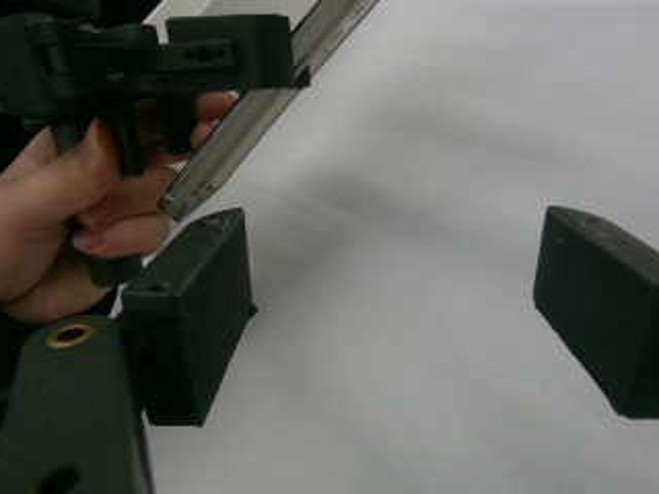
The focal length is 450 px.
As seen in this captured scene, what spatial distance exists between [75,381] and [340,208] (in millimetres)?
234

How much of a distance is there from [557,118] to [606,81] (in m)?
0.032

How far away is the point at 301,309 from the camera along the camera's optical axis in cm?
26.3

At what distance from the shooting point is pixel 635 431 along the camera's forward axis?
0.148 m

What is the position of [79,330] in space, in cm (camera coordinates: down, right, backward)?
(1.4, -4.0, -7.5)

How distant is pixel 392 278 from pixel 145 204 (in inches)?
5.06

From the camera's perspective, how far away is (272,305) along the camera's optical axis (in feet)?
0.911

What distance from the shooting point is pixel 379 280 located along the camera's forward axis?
0.243 m

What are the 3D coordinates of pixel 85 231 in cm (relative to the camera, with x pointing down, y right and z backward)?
(-0.7, -11.2, -21.4)

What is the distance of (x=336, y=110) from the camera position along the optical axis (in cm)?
34.7

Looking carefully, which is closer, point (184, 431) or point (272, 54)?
point (272, 54)

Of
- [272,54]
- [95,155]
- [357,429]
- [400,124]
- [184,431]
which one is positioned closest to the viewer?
[272,54]

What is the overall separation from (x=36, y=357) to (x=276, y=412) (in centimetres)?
18.3

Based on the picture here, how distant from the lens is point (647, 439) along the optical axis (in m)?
0.145

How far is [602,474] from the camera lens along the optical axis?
148 mm

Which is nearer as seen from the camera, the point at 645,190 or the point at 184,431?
the point at 645,190

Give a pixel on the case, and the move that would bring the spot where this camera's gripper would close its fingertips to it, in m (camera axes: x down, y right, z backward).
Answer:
(246, 114), offset (-0.058, -0.049, -0.066)

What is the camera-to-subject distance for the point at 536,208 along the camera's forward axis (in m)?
0.213
